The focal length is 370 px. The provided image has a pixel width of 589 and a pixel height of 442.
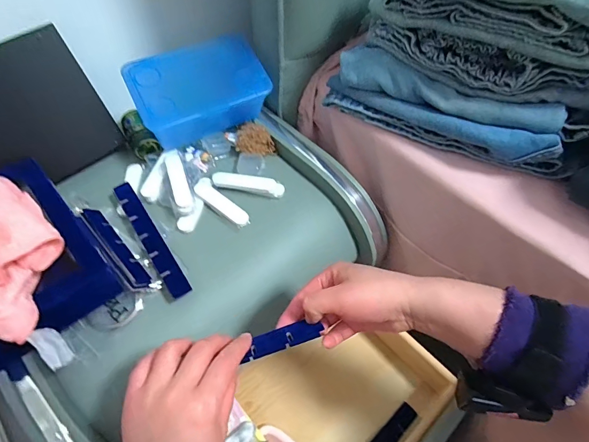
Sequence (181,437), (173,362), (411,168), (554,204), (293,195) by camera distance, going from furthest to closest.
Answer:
(293,195)
(411,168)
(554,204)
(173,362)
(181,437)

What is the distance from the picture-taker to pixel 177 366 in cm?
29.7

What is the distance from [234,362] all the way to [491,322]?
0.682 ft

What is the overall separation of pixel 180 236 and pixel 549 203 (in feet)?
1.37

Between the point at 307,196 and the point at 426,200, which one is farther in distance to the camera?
the point at 307,196

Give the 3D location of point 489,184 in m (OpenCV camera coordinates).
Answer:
(0.215, -0.040, 0.412)

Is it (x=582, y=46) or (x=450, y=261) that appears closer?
(x=582, y=46)

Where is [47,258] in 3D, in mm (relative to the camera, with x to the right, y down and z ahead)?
(-229, 34, 347)

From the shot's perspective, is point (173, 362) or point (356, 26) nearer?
point (173, 362)

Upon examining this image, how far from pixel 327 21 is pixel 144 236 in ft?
1.15

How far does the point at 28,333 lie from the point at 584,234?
1.729 ft

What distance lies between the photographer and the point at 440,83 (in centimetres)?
41.4

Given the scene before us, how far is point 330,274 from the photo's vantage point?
366 mm

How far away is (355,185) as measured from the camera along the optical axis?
51.4 cm

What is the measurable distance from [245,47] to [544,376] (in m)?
0.49

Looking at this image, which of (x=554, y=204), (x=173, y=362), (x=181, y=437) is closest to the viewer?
(x=181, y=437)

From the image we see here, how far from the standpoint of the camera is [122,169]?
52.6cm

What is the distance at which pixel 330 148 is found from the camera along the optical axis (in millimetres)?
564

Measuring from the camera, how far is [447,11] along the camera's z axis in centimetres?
37.1

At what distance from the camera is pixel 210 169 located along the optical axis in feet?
1.72

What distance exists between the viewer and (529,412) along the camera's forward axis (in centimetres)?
31.7

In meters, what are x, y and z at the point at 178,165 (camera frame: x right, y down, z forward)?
(-0.153, -0.073, 0.493)

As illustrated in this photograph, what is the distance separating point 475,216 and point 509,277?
0.285 feet
